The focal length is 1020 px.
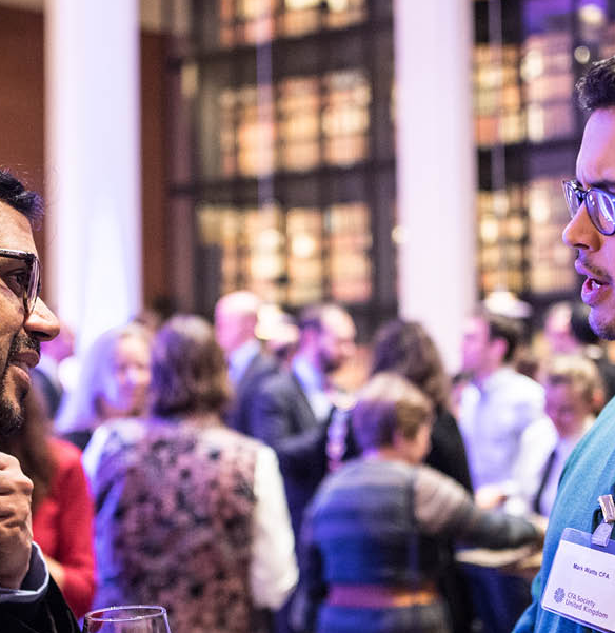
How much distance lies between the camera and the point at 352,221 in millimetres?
10885

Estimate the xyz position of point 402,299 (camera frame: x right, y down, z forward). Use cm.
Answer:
(80, -14, 859)

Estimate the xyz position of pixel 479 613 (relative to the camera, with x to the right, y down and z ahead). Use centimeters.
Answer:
(72, 123, 421)

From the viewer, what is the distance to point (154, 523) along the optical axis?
2726 mm

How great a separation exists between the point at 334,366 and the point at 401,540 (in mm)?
2701

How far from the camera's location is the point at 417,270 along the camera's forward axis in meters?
8.45

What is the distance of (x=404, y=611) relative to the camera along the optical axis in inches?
107

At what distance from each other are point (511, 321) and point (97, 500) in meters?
2.47

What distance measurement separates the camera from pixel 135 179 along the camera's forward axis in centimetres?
621

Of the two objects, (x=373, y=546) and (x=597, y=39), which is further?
(x=597, y=39)

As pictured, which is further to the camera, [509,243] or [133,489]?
[509,243]

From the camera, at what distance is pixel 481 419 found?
15.2ft

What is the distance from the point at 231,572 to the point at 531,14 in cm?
808

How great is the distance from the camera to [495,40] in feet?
32.1

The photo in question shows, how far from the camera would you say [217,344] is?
291 centimetres

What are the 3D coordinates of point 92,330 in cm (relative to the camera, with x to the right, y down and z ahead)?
(-120, 8, 568)

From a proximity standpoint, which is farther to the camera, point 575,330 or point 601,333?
point 575,330

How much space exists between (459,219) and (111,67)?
3.41 m

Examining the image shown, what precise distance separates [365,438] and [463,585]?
1.32 meters

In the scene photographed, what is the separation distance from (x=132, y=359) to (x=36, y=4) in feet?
32.5

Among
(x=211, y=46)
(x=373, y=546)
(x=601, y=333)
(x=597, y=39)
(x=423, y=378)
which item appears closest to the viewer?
(x=601, y=333)

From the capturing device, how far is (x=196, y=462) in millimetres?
2752

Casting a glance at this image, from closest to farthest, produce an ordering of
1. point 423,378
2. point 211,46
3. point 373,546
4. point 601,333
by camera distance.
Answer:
point 601,333
point 373,546
point 423,378
point 211,46
